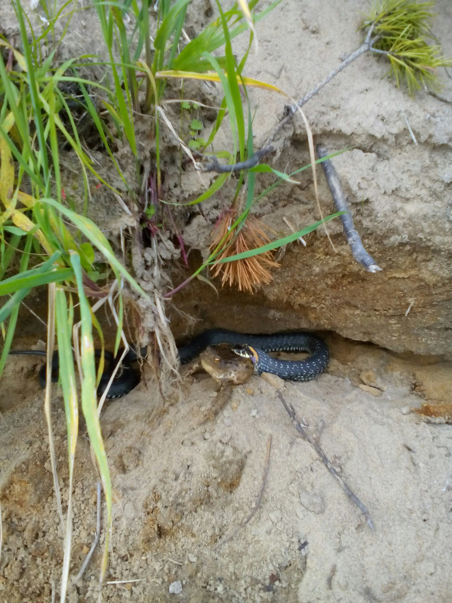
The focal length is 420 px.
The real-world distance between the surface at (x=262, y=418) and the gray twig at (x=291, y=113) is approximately 12.7 in.
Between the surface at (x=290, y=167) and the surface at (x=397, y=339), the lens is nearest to the surface at (x=290, y=167).
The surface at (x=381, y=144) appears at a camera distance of 16.4 in.
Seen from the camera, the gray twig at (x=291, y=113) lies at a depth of 15.1 in.
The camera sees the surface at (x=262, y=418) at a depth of 19.1 in.
